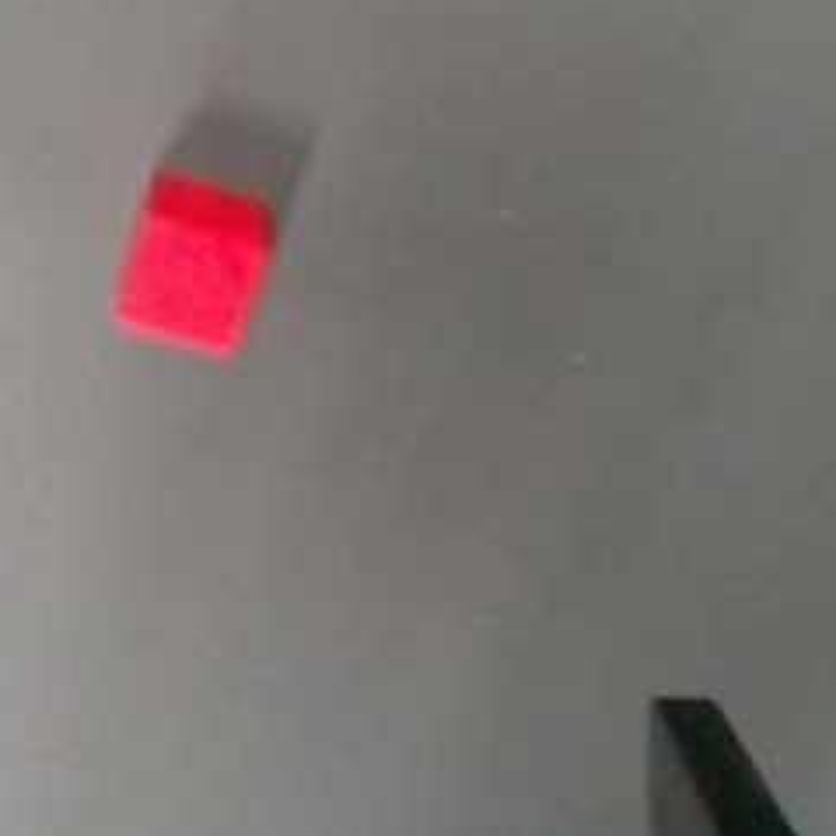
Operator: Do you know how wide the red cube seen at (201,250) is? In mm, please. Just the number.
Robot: 37
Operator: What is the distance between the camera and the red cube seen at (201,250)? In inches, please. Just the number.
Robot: 14.8
